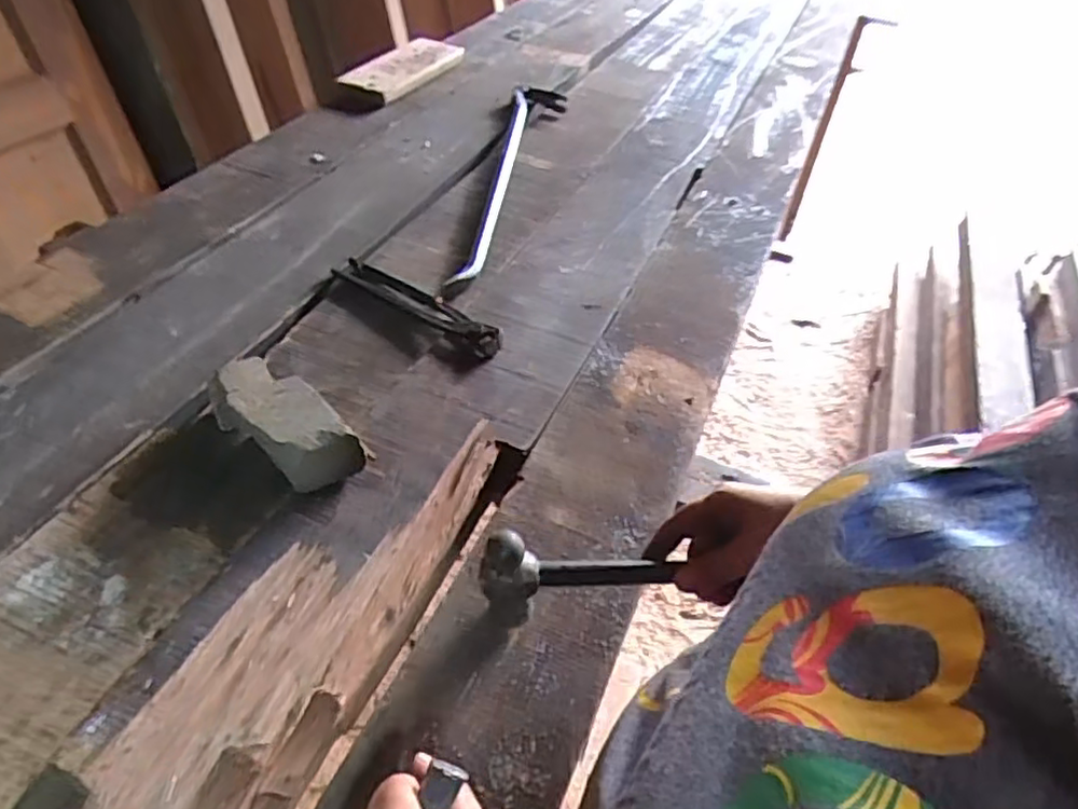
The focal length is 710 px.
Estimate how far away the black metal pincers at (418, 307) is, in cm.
76.0
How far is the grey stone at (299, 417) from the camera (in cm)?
60.0
